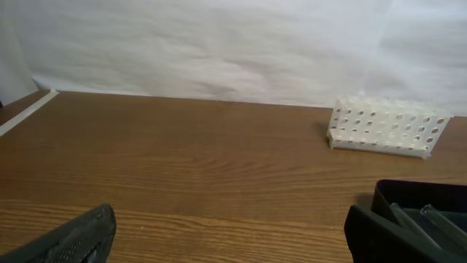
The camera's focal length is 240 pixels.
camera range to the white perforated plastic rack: 0.438 m.
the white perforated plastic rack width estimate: 0.101 m.
